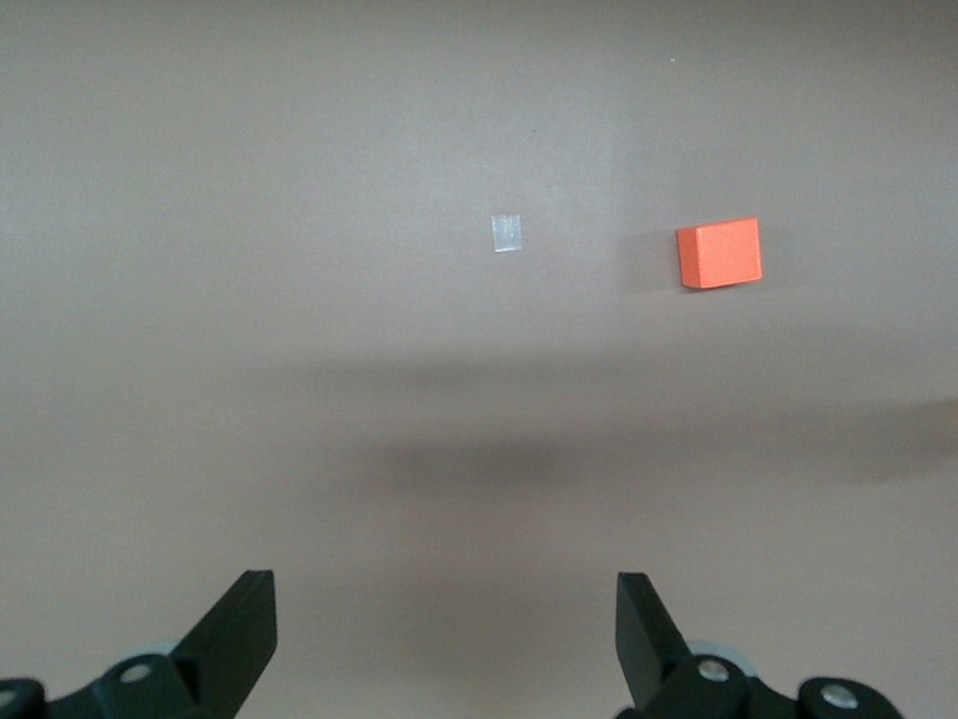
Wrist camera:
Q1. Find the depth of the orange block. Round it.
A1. 46 centimetres

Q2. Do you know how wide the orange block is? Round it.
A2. 6 centimetres

